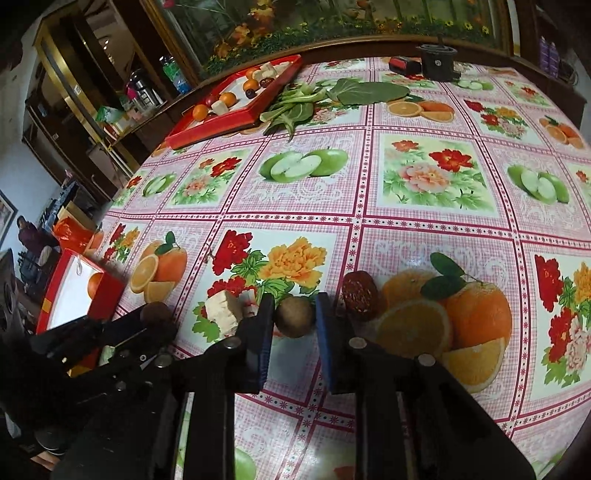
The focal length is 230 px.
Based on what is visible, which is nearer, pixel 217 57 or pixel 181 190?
pixel 181 190

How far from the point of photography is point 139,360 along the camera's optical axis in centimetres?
10.8

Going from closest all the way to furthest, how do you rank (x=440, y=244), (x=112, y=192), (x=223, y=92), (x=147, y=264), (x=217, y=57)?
(x=440, y=244) < (x=147, y=264) < (x=223, y=92) < (x=217, y=57) < (x=112, y=192)

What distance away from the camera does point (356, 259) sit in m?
0.14

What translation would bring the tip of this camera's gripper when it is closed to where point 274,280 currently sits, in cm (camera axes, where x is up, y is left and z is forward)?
(1.2, 1.3, 1.8)

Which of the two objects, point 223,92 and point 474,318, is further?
point 223,92

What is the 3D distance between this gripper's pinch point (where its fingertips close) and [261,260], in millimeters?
45

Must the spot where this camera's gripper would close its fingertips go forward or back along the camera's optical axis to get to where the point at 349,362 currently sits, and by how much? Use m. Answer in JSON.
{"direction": "back", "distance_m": 0.059}

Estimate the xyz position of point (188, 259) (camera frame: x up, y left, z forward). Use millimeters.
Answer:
(-14, 93, 187)

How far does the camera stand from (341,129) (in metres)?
0.22

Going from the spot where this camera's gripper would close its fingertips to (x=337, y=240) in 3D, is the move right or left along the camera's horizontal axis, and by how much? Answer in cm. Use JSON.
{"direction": "right", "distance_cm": 2.8}

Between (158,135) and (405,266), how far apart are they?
5.548 ft

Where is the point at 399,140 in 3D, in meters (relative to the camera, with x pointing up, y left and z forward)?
(0.097, -0.102, 0.183)

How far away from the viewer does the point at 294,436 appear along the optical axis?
0.09m

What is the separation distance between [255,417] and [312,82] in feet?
1.53

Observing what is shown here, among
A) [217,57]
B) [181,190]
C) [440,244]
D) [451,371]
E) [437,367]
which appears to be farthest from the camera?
[217,57]

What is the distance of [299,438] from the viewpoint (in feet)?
0.29

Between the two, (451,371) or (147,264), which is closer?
(451,371)

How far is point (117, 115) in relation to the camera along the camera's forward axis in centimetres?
121.4

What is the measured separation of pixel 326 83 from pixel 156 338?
425 mm

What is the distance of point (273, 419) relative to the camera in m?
0.10

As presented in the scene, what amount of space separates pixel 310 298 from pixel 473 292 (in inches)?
3.94

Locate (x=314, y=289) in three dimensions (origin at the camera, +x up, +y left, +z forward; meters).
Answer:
(-0.028, -0.013, 0.135)

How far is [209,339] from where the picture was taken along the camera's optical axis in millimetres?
138

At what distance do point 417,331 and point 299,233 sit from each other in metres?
0.10

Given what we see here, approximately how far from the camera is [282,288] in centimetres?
14.3

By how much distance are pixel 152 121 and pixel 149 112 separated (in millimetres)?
160
